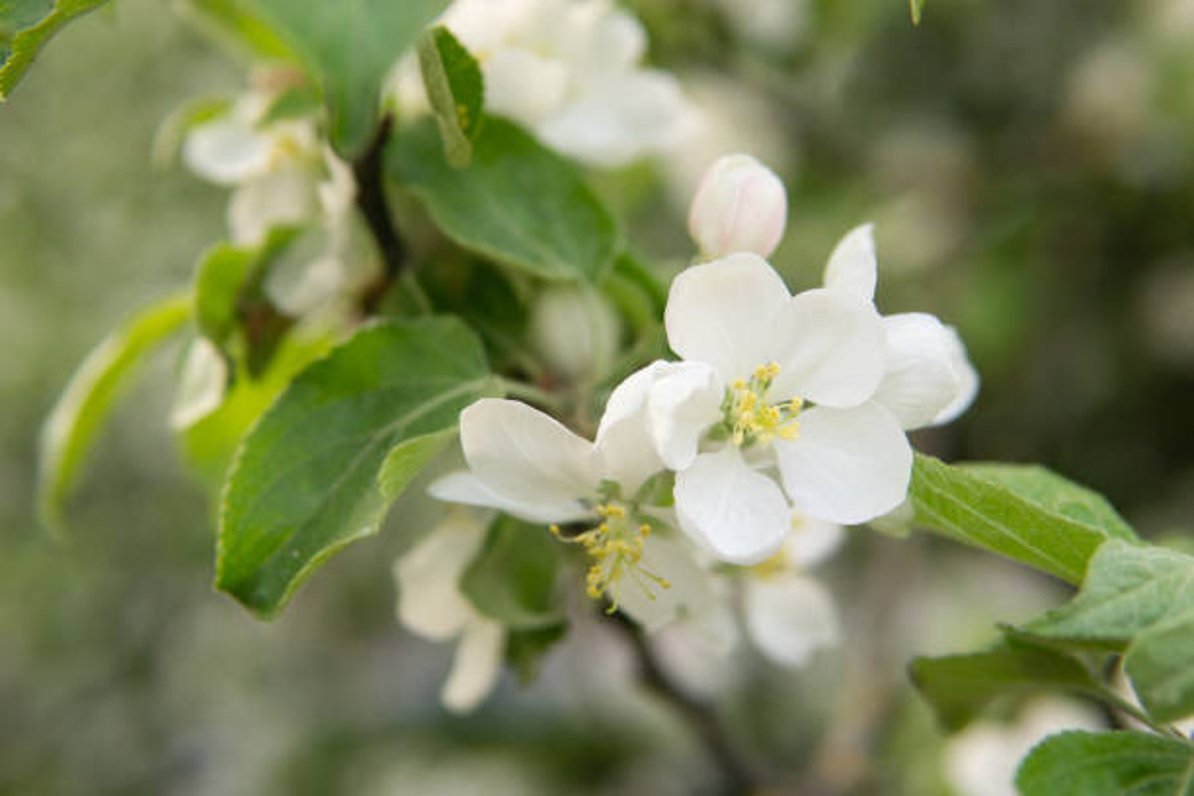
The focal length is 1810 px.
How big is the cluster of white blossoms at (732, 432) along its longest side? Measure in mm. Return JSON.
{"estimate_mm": 79}
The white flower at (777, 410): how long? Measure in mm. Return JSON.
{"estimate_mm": 38}
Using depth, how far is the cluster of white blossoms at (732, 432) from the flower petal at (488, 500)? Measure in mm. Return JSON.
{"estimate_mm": 34}
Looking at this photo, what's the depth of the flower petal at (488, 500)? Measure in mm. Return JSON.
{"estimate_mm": 242}
